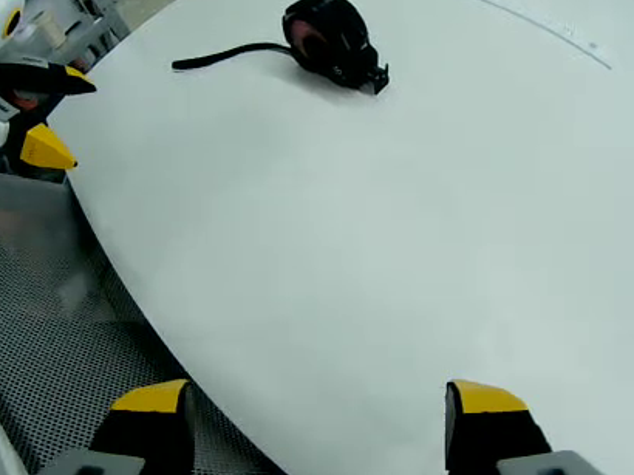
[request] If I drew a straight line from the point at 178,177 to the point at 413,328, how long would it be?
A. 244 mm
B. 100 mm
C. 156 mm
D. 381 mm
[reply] A
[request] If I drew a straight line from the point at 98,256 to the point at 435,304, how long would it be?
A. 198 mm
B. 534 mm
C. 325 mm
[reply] C
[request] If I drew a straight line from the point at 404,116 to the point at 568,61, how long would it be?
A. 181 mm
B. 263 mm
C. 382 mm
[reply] B
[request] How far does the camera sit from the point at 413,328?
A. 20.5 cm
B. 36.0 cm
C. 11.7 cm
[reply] A
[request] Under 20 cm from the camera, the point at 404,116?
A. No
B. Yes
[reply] A
